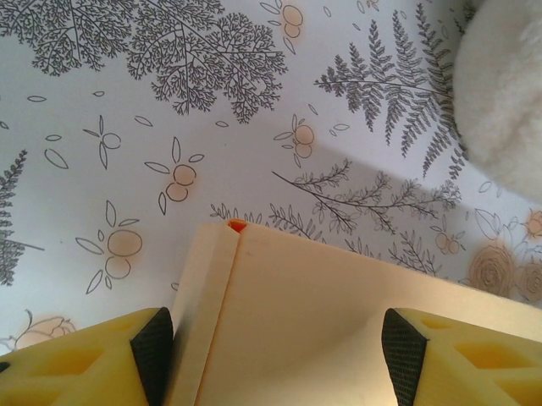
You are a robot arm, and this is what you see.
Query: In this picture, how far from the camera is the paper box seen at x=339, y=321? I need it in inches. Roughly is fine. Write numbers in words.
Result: Four inches
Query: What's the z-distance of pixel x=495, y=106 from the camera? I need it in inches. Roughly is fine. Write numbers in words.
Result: Six inches
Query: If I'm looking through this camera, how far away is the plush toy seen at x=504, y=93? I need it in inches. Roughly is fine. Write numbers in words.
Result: Six inches
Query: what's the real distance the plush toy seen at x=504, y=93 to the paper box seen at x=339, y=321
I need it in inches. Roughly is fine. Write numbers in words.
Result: Five inches
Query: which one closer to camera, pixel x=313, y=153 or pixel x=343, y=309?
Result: Pixel x=343, y=309
